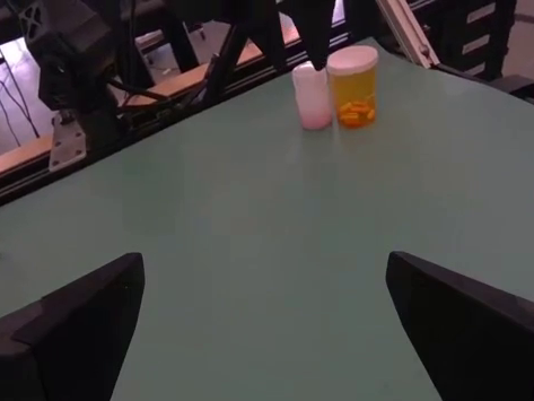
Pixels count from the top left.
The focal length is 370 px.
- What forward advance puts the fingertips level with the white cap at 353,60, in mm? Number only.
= 260
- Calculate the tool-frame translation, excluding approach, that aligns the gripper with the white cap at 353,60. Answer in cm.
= right: 9.8; up: 6.8
